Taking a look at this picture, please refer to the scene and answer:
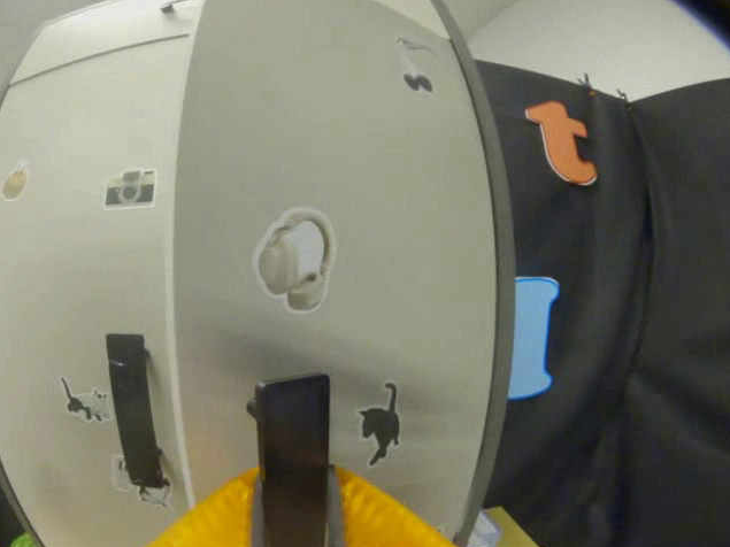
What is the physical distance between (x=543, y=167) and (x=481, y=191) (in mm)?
676

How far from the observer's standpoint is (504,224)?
301 mm

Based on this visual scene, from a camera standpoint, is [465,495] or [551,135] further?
[551,135]

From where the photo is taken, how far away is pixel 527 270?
80.1 cm

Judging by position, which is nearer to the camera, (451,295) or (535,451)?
(451,295)

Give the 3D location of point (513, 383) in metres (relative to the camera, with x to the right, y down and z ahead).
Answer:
(0.365, 0.279, 0.797)

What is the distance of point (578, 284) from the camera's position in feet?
2.683

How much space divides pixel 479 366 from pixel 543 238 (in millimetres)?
648

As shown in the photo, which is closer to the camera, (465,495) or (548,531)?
(465,495)

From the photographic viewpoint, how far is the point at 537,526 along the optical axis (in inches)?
33.17

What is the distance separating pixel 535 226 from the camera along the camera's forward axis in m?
0.808

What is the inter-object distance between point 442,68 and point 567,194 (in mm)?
682

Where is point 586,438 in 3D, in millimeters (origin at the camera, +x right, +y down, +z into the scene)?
(682, 498, 840)

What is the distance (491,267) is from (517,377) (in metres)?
0.635

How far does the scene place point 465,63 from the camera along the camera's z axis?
0.321 metres

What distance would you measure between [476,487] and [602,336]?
2.404ft

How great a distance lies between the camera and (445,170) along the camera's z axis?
0.916ft

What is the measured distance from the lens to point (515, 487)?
0.817 metres

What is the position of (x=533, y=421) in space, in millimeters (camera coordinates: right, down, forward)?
(453, 402, 809)

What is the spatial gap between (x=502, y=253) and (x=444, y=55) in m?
0.229

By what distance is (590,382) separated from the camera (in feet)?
2.664
